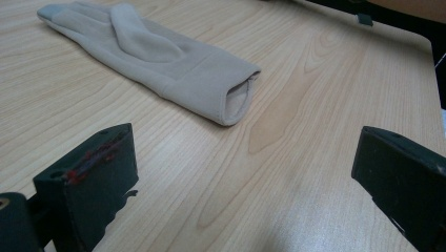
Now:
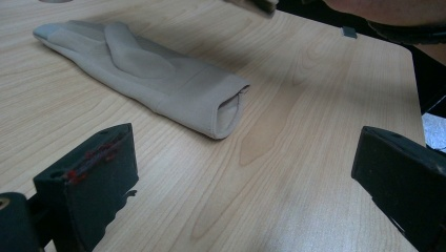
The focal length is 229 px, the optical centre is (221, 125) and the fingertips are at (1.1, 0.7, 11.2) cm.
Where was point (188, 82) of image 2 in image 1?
[196, 66]
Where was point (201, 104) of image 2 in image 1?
[209, 89]
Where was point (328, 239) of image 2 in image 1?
[341, 232]
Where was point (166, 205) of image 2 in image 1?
[172, 192]
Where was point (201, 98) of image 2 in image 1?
[209, 83]
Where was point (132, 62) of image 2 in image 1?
[138, 45]
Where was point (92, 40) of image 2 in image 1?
[97, 22]
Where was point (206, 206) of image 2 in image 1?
[213, 194]
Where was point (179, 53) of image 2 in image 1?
[187, 36]
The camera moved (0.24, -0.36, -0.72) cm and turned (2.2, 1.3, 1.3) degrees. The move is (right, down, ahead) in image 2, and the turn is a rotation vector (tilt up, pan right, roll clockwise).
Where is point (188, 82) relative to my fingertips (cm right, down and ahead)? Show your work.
In image 1: (196, 66)
Lens distortion: small
Without the rotation = (196, 66) rotated by (-2.2, -1.3, -1.3) degrees = (190, 76)
Disparity in y = 76 − 82 = -6 px, too small to triangulate
Depth by eye ≈ 21.4 cm
Right of the camera = (x − centre x) × depth / focal length = (188 − 221) × 21.4 / 229 = -3.1 cm
Down from the camera = (y − centre y) × depth / focal length = (82 − 125) × 21.4 / 229 = -4.0 cm
From the fingertips = (right, down, depth) − fingertips = (-3.1, -4.0, 21.4) − (1.1, 0.7, 11.2) = (-4.2, -4.7, 10.2) cm
Is that point where the fingertips would close? no
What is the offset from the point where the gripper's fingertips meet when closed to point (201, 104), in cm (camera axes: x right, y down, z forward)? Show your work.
In image 1: (209, 89)
Lens distortion: small
Without the rotation = (209, 89) rotated by (-2.2, -1.3, -1.3) degrees = (203, 98)
Disparity in y = 98 − 104 = -6 px, too small to triangulate
Depth by eye ≈ 19.0 cm
Right of the camera = (x − centre x) × depth / focal length = (201 − 221) × 19.0 / 229 = -1.7 cm
Down from the camera = (y − centre y) × depth / focal length = (104 − 125) × 19.0 / 229 = -1.7 cm
From the fingertips = (right, down, depth) − fingertips = (-1.7, -1.7, 19.0) − (1.1, 0.7, 11.2) = (-2.8, -2.4, 7.8) cm
Is that point where the fingertips would close? no
